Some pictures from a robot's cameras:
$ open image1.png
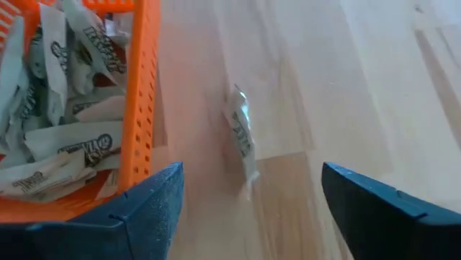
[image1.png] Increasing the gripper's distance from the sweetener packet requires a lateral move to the right.
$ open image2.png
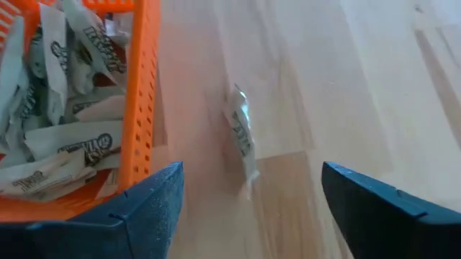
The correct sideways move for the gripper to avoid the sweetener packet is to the right.
